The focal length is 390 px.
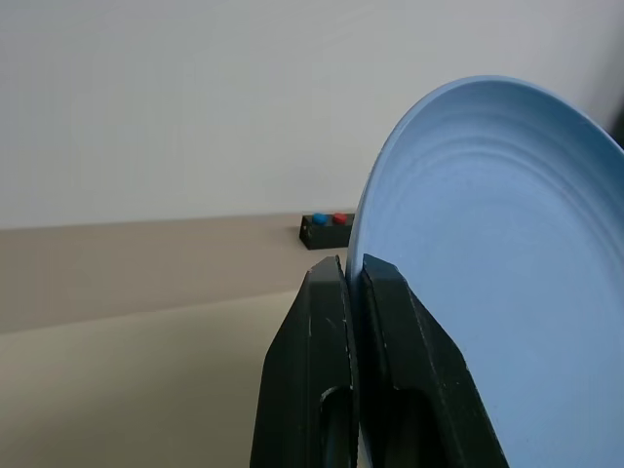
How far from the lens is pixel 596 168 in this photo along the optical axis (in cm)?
18.2

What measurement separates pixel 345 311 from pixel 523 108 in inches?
5.54

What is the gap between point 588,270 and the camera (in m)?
0.18

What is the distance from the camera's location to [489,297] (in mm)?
140

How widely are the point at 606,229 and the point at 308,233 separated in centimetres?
43.6

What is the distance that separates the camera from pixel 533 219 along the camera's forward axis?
168mm

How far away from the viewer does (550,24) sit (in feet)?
2.51

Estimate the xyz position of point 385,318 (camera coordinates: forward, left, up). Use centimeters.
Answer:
(7.0, -1.3, -1.5)

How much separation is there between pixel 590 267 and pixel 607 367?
44mm

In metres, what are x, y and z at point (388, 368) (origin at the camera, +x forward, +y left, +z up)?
(0.062, -0.012, -0.021)

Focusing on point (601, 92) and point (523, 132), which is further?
point (601, 92)

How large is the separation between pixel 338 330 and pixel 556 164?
0.16 meters

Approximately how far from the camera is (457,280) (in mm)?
135

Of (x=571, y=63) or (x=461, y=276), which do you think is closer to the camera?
(x=461, y=276)

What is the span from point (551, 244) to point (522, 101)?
63mm

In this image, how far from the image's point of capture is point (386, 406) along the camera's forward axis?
0.06 metres

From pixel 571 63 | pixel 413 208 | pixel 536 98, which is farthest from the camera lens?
pixel 571 63

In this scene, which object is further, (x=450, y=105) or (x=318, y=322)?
(x=450, y=105)

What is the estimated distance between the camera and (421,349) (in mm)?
65

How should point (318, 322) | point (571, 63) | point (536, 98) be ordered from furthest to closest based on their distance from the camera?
point (571, 63) → point (536, 98) → point (318, 322)

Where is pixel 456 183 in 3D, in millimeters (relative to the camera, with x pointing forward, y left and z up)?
(148, -55, 20)

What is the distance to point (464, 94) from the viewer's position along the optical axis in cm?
14.4

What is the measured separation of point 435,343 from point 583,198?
164 mm
